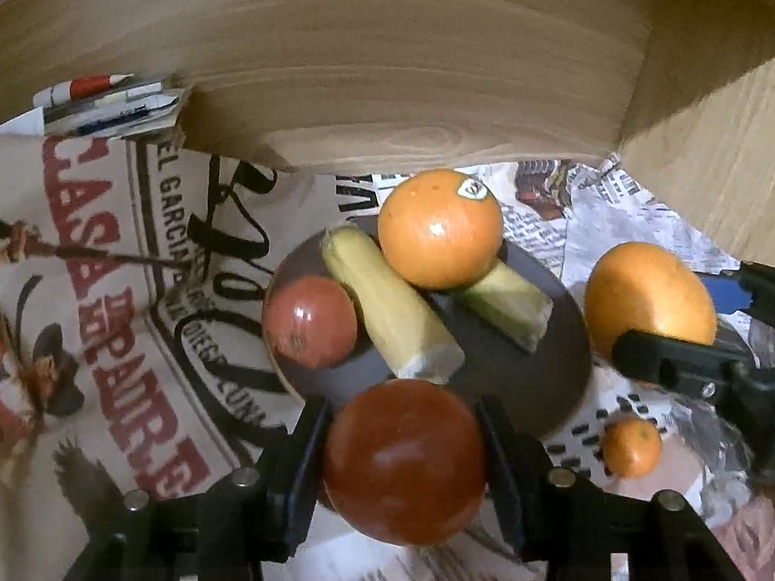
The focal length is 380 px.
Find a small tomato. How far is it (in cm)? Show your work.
Position in the image: (310, 320)
Edge pixels: (292, 282), (332, 366)
Size in pixels = sqrt((332 - 292)^2 + (366 - 282)^2) = 93 px
Actual size ≈ 4.5 cm
Depth = focal length * actual size / size in pixels = 380 * 4.5 / 93 = 18.4 cm
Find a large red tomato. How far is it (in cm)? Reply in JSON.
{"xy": [404, 462], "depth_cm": 8.7}
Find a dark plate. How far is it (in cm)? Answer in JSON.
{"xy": [517, 378], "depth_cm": 20.7}
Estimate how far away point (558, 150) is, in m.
0.410
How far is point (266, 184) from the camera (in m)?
0.244
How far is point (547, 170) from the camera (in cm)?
41.6
